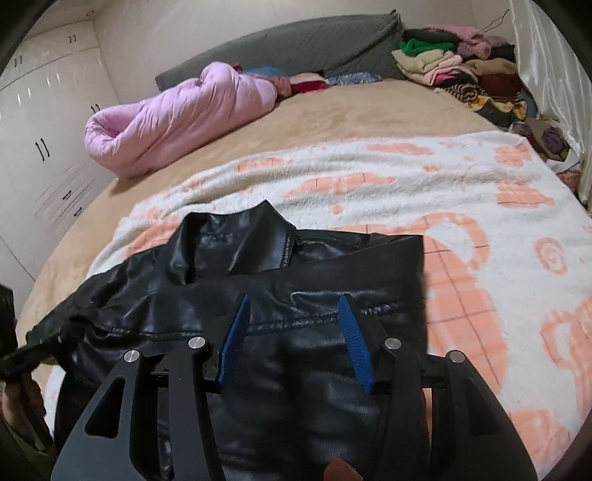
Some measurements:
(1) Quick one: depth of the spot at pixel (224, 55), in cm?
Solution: 129.8 centimeters
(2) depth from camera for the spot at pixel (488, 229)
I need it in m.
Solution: 0.200 meters
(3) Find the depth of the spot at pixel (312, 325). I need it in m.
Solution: 0.148 meters
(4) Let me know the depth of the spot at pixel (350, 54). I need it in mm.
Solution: 1201 millimeters
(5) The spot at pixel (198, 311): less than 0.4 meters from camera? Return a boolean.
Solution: true
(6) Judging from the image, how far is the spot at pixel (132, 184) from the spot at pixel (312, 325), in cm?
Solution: 100.8 centimeters
